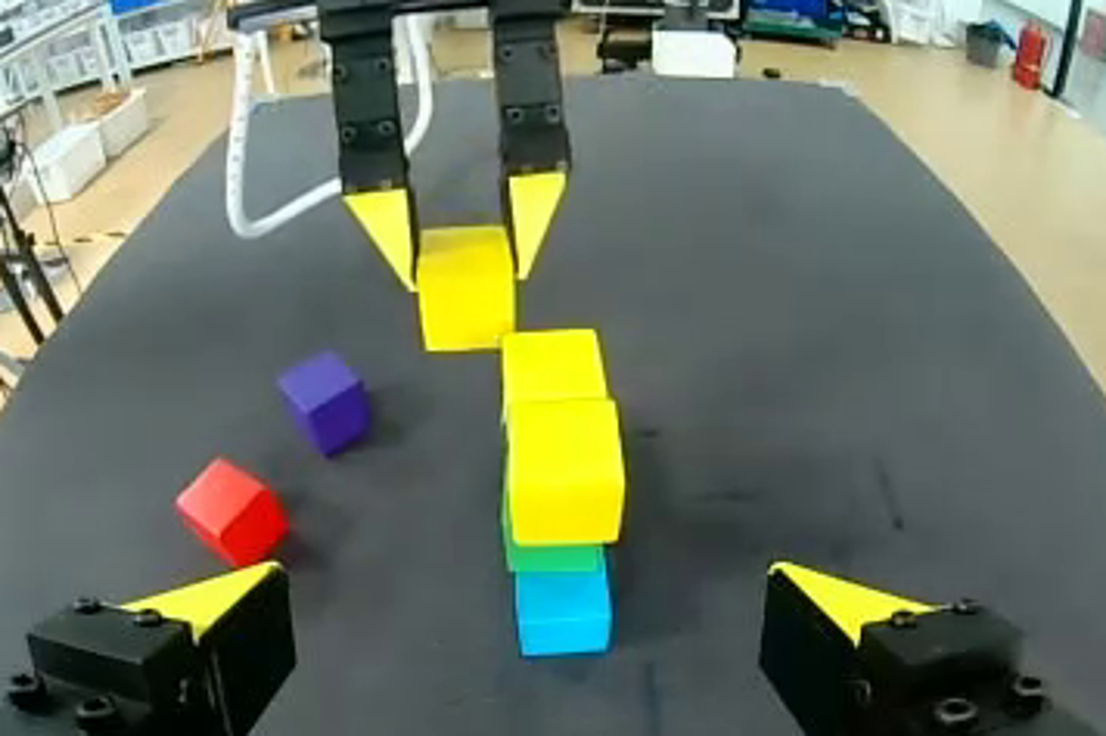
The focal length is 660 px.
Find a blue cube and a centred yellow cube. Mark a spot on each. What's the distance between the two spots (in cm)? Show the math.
Blue cube: pixel (327, 399), depth ≈ 27.2 cm
Centred yellow cube: pixel (464, 274), depth ≈ 21.3 cm
Offset in the image plane ≈ 8.2 cm
Depth offset = 27.2 - 21.3 = 5.9 cm
Straight-line distance = √(offset in the image plane² + depth offset²) = √(8.2² + 5.9²) = 10.1 cm
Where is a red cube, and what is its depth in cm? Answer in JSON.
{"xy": [231, 507], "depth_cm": 22.8}
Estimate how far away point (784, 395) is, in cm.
30.6
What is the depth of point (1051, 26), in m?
3.21
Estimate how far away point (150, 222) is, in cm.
46.7
